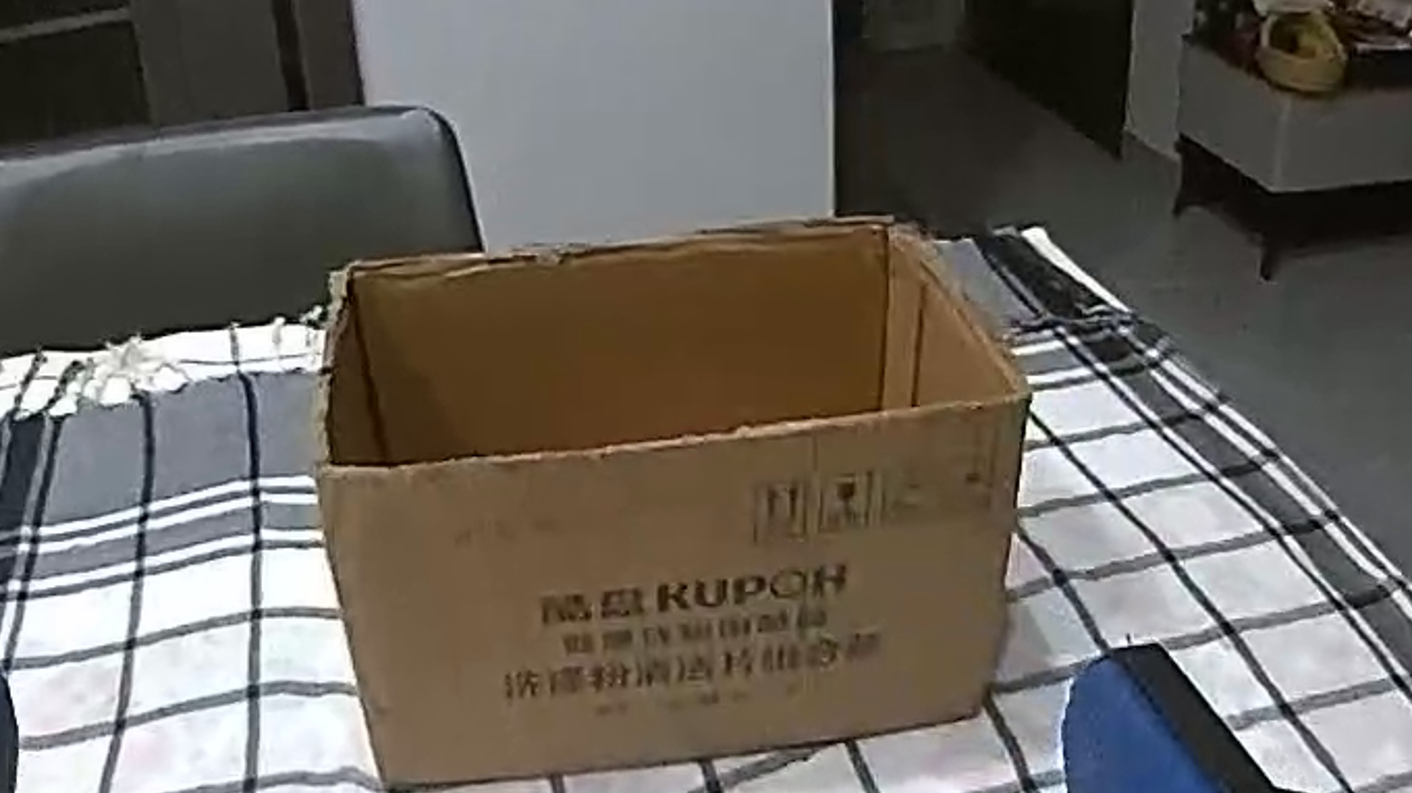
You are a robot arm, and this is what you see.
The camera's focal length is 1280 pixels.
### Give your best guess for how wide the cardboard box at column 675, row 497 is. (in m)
0.225 metres.

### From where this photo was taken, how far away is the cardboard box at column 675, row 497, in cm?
39.5 centimetres.

